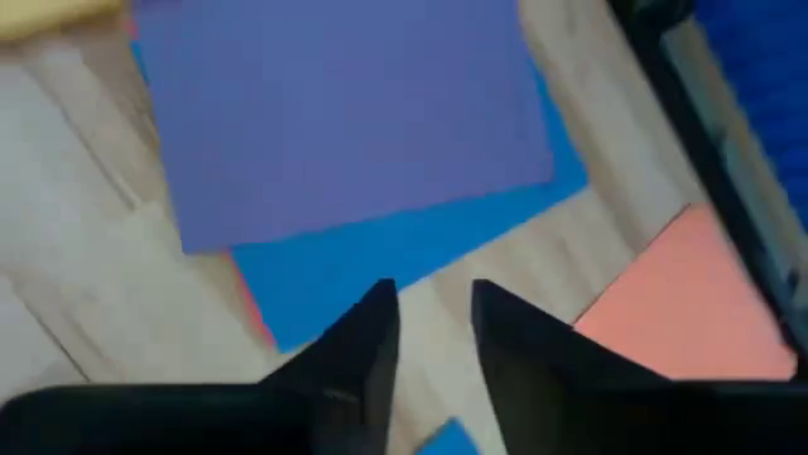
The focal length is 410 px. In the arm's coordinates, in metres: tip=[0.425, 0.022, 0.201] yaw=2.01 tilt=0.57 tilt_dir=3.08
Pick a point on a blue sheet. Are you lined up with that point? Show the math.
Blue sheet: pixel (417, 240)
Spot straight below the gripper: (336, 290)
Gap right in the image ≈ 0.063 m
Gap up in the image ≈ 0.039 m
Image right, in the arm's axes = (cos(yaw), sin(yaw)) = (cos(2.01), sin(2.01)) = (-0.425, 0.905)
Image up, in the arm's axes = (-sin(yaw), cos(yaw)) = (-0.905, -0.425)
Move = gap right × image right + gap up × image up = 0.063 × (-0.425, 0.905) + 0.039 × (-0.905, -0.425) = (-0.062, 0.040) m
Goal = tip + move = (0.425, 0.022) + (-0.062, 0.040) = (0.363, 0.062) m
Length of the move = √((-0.062)² + 0.040²) = 0.074 m
Lined up (within 0.02 m)? 0.074 ≥ 0.02, so no
